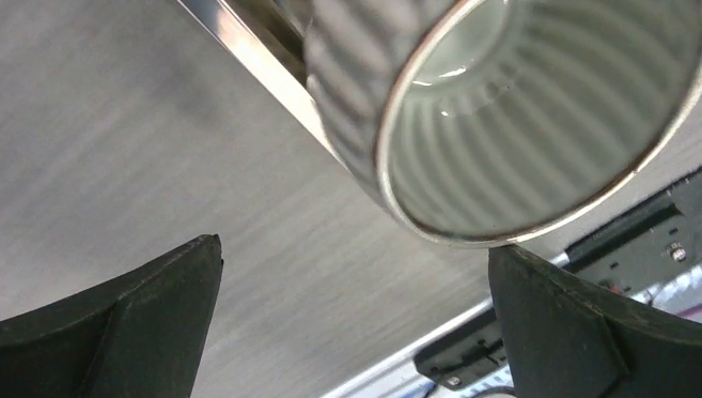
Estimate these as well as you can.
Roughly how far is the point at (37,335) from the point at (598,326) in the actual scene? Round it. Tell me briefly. approx 0.09 m
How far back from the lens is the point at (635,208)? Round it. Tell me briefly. Around 0.27 m.
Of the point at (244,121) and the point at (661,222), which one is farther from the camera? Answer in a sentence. The farther one is the point at (661,222).
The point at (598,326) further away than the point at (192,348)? nope
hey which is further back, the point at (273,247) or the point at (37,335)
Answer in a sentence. The point at (273,247) is more distant.
